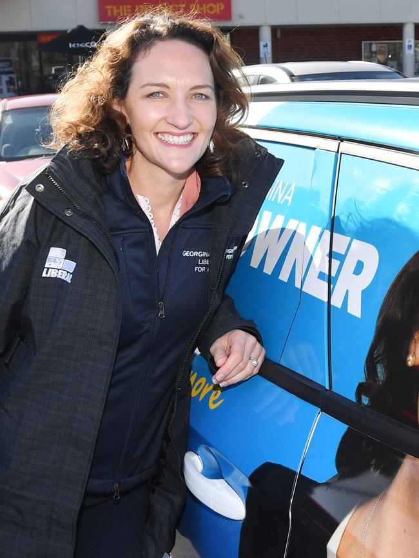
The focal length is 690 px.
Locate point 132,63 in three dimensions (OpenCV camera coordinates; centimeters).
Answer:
(-21, -58, 185)

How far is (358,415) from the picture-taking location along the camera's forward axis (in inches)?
53.4

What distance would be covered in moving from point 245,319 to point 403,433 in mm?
614

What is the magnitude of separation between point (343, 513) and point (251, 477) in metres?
0.29

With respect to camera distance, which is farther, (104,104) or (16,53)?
(16,53)

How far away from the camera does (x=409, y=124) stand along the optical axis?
142 centimetres

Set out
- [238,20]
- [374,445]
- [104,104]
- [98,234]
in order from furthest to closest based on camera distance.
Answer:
[238,20] → [104,104] → [98,234] → [374,445]

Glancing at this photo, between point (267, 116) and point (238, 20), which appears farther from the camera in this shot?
point (238, 20)

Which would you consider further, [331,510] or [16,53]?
[16,53]

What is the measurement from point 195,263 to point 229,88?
59 cm

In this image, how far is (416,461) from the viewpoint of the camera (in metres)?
1.22

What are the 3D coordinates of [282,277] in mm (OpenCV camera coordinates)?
(180, -4, 1699)

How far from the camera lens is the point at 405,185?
4.54 ft

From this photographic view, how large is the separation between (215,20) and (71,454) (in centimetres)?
1895

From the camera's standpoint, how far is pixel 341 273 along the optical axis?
58.6 inches

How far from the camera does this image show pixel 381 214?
143 cm

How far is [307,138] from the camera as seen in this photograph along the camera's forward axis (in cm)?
176

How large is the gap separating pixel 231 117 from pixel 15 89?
1874cm

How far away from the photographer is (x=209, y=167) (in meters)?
1.99

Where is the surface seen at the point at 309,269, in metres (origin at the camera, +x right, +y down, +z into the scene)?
(0.23, -0.02, 1.59)

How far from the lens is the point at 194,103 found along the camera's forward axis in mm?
1868

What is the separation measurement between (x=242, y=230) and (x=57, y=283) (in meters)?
0.51

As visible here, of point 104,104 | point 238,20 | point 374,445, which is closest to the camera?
point 374,445
